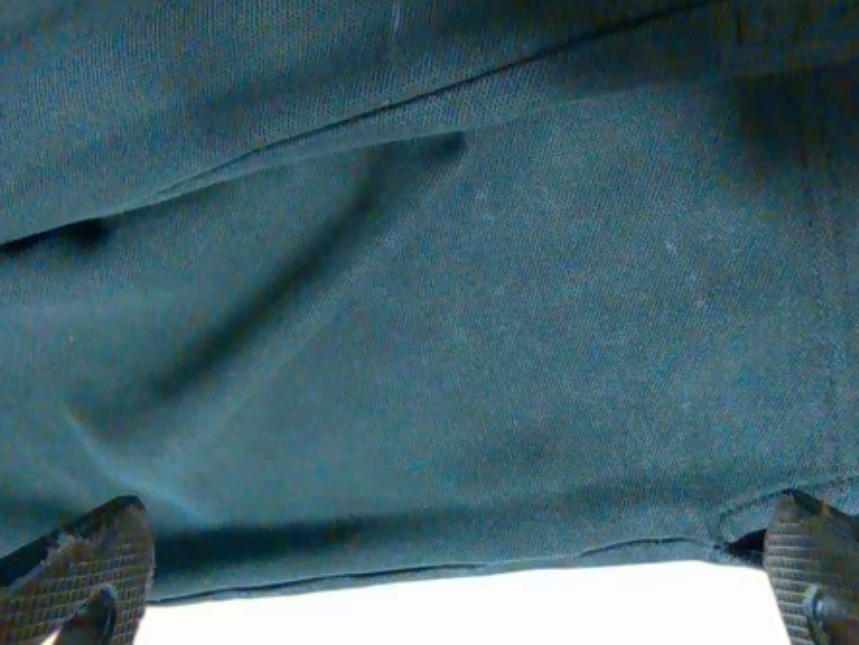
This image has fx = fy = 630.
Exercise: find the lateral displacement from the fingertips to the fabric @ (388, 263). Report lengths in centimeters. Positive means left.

1.6

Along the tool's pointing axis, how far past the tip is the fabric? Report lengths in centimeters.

7.4

